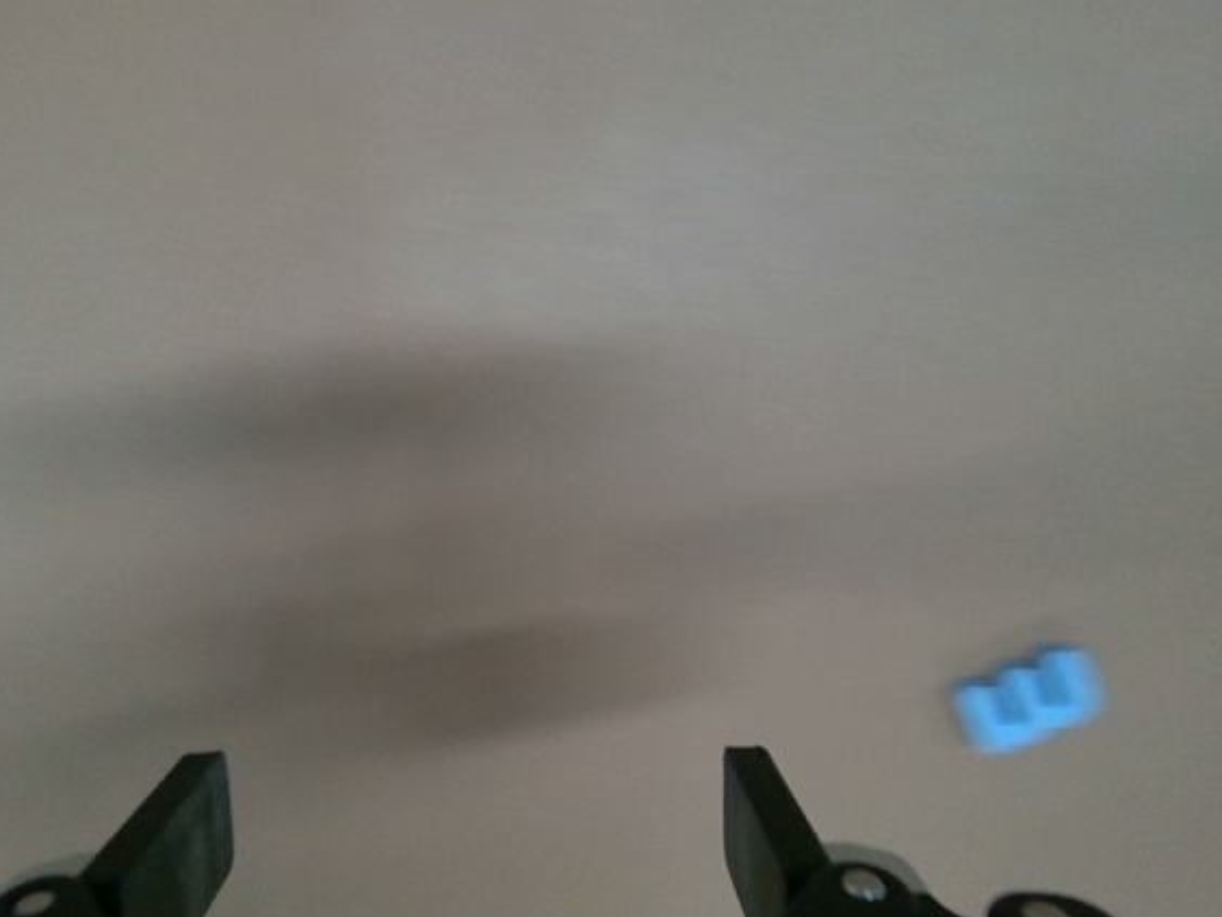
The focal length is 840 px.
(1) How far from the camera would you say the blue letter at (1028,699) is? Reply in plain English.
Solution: Close to 10.2 inches.
